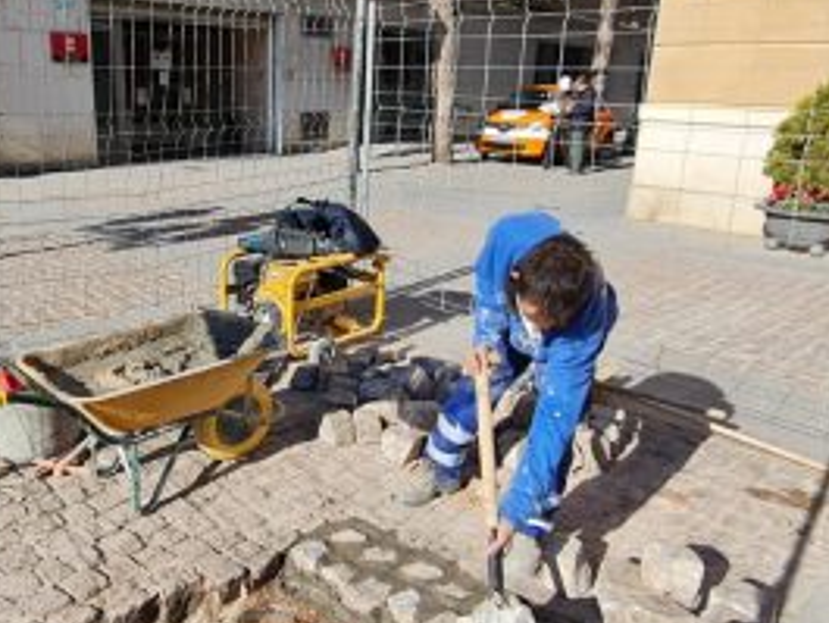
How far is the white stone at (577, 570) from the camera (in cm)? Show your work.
Endpoints: (575, 533), (575, 598)
Actual size ≈ 23.5 cm
Size in pixels = 598 - 533 = 65 px
Focal length ≈ 850 px
Depth = focal length * actual size / size in pixels = 850 * 23.5 / 65 = 307.3 cm
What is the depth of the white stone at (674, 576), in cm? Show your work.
Endpoints: (640, 575), (707, 575)
Actual size ≈ 23.5 cm
Size in pixels = 707 - 640 = 67 px
Depth = focal length * actual size / size in pixels = 850 * 23.5 / 67 = 298.1 cm
